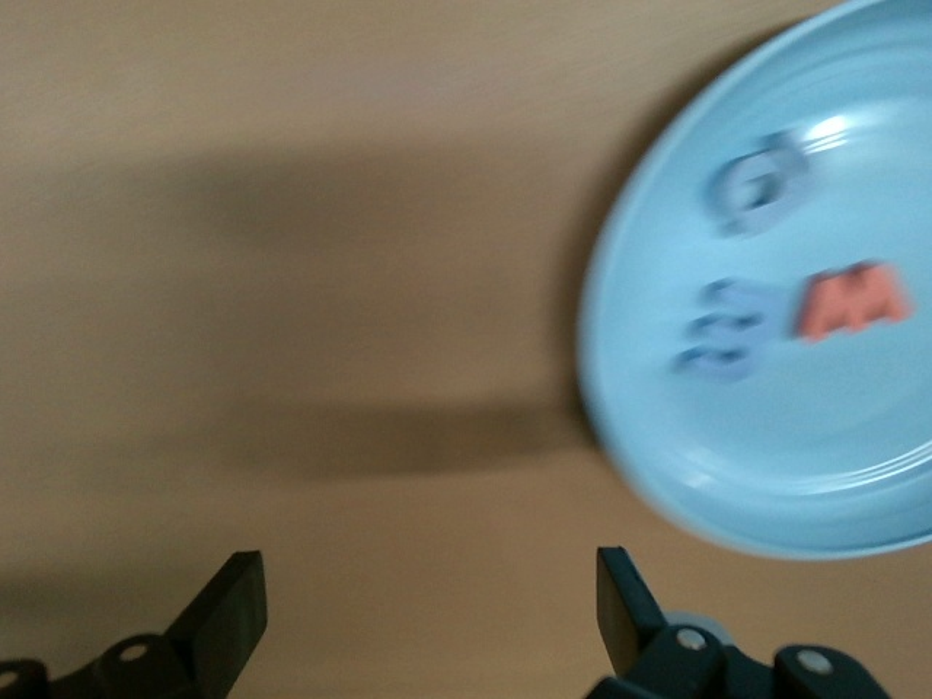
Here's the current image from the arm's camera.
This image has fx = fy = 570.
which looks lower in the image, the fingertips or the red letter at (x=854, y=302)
The fingertips are lower in the image.

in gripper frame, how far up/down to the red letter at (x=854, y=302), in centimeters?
Move 7.3 centimeters up.

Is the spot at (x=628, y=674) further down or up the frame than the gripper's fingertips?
The spot at (x=628, y=674) is further down in the frame.

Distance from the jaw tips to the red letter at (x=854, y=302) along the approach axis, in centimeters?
Approx. 4.1 centimeters.

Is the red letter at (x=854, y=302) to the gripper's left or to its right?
Should be right.

